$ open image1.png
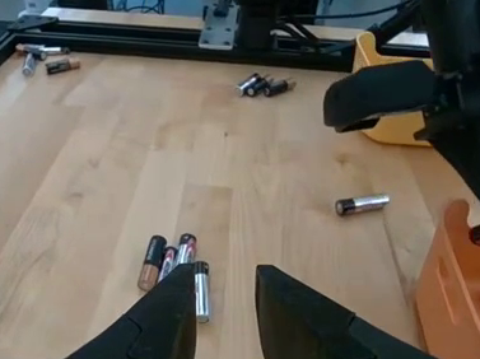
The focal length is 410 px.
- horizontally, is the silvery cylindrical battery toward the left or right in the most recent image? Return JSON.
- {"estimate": "right"}
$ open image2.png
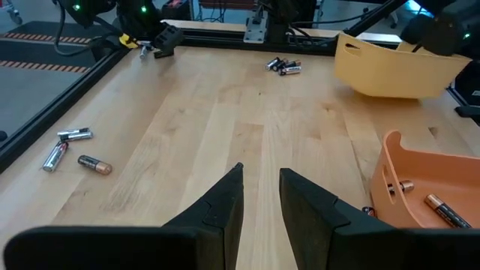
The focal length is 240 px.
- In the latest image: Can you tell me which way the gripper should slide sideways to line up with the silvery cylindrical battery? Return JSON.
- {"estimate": "left"}
